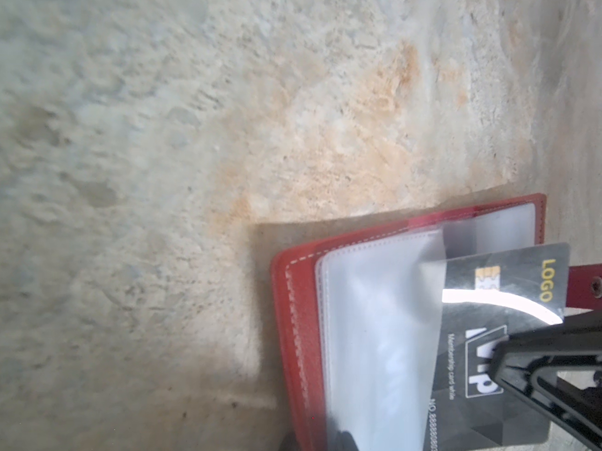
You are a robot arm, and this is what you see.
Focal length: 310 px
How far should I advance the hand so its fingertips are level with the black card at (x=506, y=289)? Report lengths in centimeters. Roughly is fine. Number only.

4

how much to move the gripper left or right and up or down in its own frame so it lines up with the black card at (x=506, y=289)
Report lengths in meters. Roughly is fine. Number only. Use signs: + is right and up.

[+0.07, +0.03]

